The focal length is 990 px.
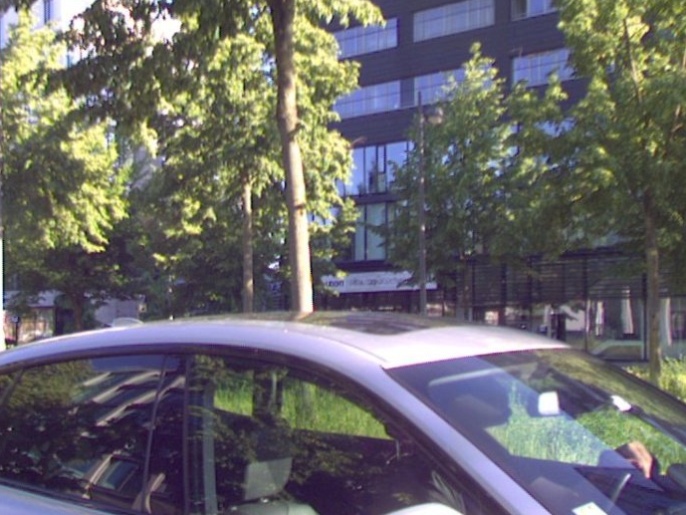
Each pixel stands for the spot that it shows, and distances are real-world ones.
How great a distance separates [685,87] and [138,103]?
1056 centimetres

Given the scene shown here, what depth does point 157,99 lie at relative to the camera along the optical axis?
10943mm

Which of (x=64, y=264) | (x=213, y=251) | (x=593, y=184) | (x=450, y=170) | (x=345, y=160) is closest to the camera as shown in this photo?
(x=593, y=184)

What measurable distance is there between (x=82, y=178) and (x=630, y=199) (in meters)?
17.0

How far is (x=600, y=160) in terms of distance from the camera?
18.7 m

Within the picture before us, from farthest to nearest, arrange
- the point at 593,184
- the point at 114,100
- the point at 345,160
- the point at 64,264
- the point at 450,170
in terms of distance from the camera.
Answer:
the point at 64,264 > the point at 450,170 > the point at 345,160 > the point at 593,184 > the point at 114,100

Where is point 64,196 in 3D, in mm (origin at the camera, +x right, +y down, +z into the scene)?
(-8935, -1892, 31019)

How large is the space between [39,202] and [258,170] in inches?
340

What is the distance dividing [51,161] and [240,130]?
7844mm

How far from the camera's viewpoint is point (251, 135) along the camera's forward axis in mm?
24573

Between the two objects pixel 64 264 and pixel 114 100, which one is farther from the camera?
pixel 64 264

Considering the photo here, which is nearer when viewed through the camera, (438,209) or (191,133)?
(191,133)

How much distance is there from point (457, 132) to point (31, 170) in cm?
1394

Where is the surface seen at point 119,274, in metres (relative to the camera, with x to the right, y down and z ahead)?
(-10.45, 0.76, 45.36)

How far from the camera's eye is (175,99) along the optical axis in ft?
36.1

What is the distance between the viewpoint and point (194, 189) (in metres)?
26.7

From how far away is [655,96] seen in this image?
1846 centimetres

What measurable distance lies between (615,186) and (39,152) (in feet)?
57.0

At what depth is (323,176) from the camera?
1114 inches

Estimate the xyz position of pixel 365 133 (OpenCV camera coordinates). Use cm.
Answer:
(101, -628, 5306)

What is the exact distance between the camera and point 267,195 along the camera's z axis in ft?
90.7

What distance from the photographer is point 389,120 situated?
52018mm

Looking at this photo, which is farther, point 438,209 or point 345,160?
point 438,209
